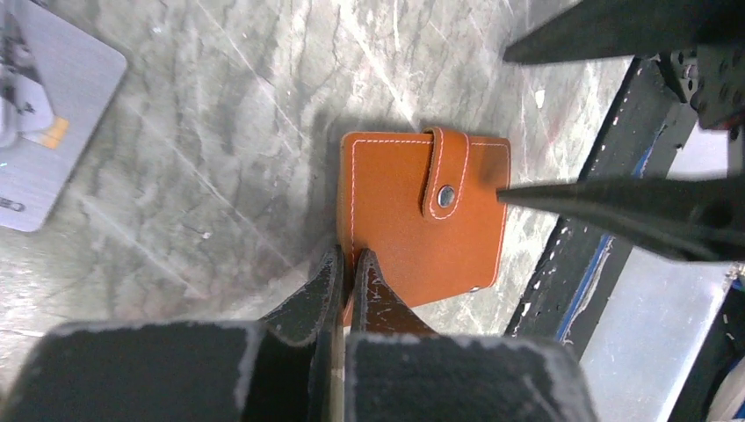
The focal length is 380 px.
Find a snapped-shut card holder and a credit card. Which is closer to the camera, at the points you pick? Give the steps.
Snapped-shut card holder: pixel (395, 220), depth ≈ 15.1 cm
Credit card: pixel (44, 132), depth ≈ 9.6 cm
Comparison: 9.6 < 15.1
Answer: credit card
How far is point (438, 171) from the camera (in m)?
0.156
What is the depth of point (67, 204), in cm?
10.6
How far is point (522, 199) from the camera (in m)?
0.157
